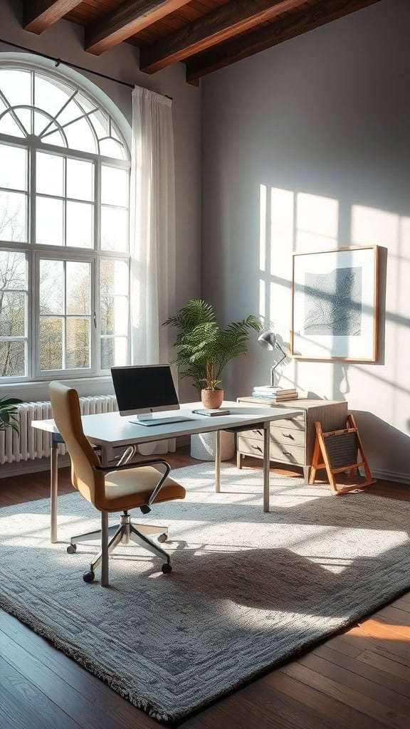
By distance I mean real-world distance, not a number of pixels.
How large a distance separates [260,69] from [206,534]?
4.34 meters

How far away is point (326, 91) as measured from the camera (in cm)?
530

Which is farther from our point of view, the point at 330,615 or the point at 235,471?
the point at 235,471

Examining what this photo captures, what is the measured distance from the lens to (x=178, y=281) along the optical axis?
20.7 feet

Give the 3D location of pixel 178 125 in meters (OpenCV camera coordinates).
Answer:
(-0.27, -2.39, 6.23)

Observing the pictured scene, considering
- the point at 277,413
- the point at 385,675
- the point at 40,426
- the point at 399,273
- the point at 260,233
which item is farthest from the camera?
the point at 260,233

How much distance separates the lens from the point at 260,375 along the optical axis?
597cm

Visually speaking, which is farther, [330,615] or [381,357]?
[381,357]

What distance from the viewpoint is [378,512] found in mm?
4141

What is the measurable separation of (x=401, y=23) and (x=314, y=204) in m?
1.49

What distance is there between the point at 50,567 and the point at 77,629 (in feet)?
2.30

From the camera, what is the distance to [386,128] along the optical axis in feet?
16.1

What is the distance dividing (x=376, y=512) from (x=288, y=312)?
215cm

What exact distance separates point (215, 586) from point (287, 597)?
353mm

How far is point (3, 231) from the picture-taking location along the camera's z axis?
5105mm

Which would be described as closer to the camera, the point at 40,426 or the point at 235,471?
the point at 40,426

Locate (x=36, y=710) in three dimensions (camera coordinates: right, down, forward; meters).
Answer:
(-0.55, 1.13, 2.04)

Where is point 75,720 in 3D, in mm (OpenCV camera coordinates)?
(-414, 1141, 1989)

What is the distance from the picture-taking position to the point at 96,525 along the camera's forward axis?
391 cm

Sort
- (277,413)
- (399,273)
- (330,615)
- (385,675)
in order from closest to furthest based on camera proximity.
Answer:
(385,675)
(330,615)
(277,413)
(399,273)

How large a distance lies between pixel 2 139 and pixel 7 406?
7.10ft

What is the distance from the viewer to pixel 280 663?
2318mm

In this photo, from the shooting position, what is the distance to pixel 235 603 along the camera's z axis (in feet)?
9.22
